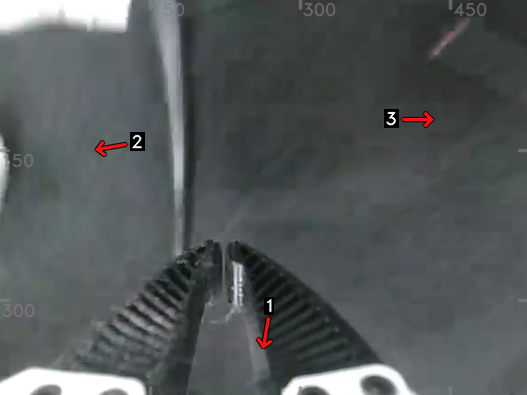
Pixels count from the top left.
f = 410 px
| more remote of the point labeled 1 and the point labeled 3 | point labeled 3 |
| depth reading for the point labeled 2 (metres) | 0.119 |
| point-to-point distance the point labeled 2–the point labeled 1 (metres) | 0.074 |
